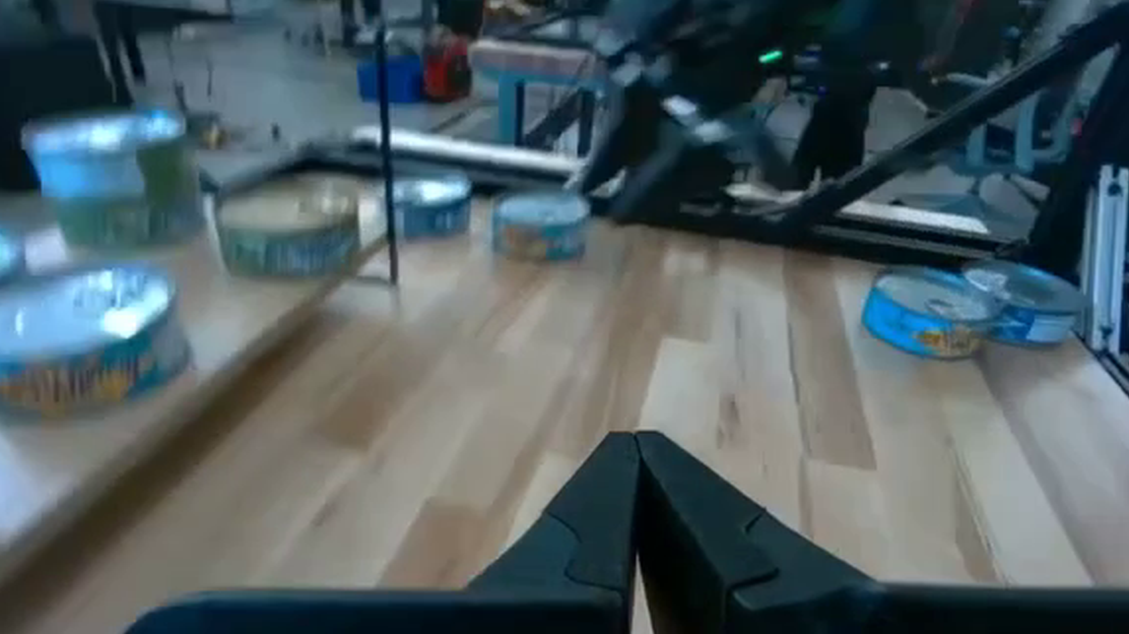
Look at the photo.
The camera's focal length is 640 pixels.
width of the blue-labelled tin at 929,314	8.1 cm
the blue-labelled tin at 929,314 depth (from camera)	44.3 cm
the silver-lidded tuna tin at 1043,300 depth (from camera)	47.4 cm
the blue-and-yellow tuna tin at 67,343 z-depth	25.9 cm
